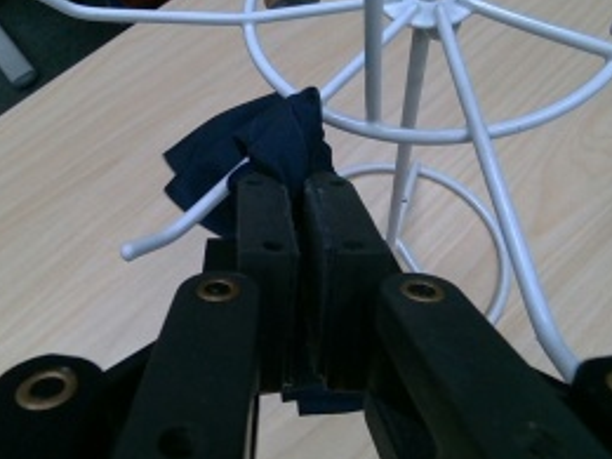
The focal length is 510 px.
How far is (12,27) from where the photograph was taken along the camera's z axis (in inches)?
53.18

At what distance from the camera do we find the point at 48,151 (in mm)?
382

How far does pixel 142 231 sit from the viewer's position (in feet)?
1.13

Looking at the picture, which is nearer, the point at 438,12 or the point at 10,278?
the point at 438,12

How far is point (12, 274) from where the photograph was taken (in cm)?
33.4

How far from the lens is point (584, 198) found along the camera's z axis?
13.53 inches

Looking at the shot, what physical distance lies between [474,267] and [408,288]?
0.26 meters

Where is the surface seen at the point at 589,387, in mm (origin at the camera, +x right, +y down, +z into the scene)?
(34, 19, 65)

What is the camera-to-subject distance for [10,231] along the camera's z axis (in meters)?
0.35

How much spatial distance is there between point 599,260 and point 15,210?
0.39 m

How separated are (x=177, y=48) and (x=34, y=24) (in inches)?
47.54

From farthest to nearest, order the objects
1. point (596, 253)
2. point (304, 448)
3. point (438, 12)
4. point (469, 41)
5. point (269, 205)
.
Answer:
point (469, 41) → point (596, 253) → point (304, 448) → point (438, 12) → point (269, 205)

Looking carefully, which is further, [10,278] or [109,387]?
[10,278]

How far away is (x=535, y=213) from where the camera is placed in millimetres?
340

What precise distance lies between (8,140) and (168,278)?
193 mm

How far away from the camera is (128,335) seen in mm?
312

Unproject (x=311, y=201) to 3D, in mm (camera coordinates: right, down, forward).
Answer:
(1, -6, 108)

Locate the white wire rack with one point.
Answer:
(417, 3)
